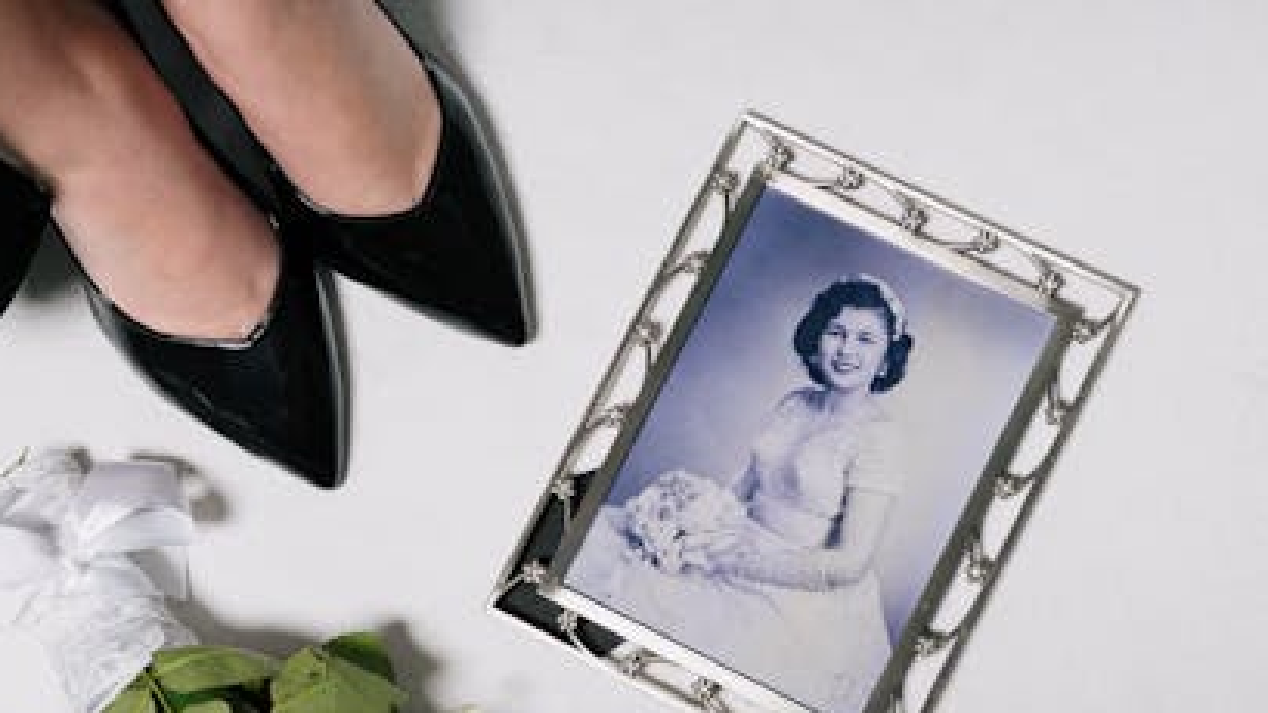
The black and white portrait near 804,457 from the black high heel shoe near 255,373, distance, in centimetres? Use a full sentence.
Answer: The distance from the black and white portrait near 804,457 to the black high heel shoe near 255,373 is 19.9 cm.
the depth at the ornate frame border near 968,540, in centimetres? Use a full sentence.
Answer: The distance between the lens and the ornate frame border near 968,540 is 86.5 cm.
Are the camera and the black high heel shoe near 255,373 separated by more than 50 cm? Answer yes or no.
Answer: Yes
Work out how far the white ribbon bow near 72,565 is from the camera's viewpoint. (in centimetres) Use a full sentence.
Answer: Measured from the camera, the white ribbon bow near 72,565 is 84.3 cm away.
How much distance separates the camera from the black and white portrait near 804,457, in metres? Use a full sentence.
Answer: Relative to the camera, the black and white portrait near 804,457 sits at a depth of 0.872 m.
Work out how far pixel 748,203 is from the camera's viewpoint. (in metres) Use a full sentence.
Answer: In this image, the depth of pixel 748,203 is roughly 0.884 m.
